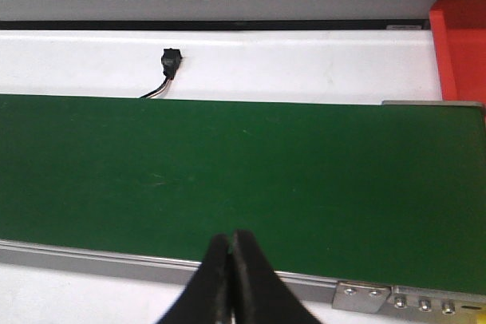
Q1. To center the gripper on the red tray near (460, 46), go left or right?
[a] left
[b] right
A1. b

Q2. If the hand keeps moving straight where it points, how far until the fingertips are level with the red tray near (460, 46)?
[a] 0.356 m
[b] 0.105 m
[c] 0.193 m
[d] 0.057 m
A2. a

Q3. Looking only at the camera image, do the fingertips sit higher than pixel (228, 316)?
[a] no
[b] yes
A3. b

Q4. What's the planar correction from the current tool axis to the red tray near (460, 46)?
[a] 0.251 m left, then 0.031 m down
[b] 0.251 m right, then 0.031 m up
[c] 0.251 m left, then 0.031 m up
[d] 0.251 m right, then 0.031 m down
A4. b

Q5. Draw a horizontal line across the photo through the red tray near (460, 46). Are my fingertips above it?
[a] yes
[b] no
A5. b

